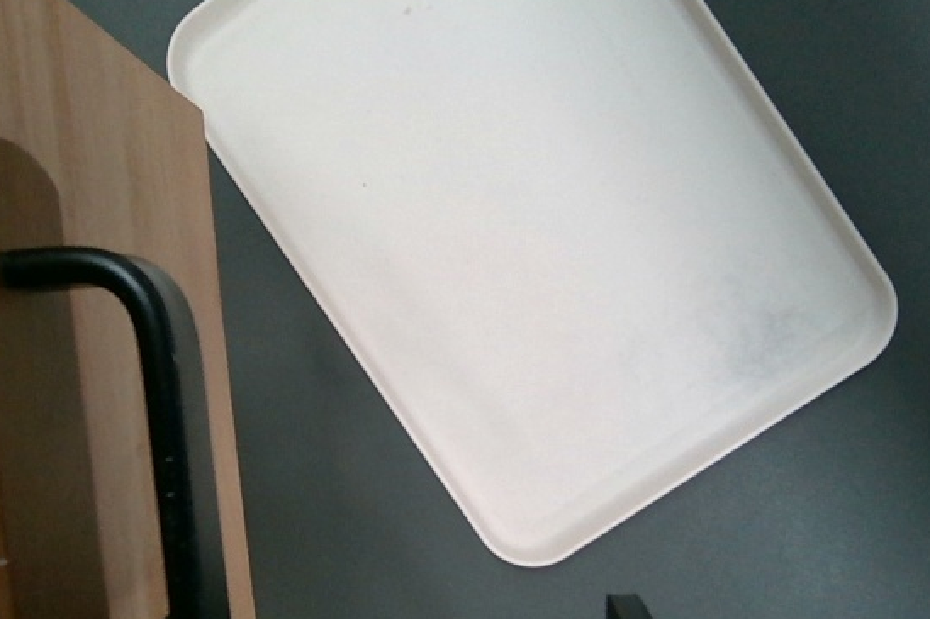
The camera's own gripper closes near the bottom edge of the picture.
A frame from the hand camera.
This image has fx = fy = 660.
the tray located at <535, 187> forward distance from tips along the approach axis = 23.6 centimeters.
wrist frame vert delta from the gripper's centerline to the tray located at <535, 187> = 13.5 centimeters up.
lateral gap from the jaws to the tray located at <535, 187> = 5.8 centimeters to the right.
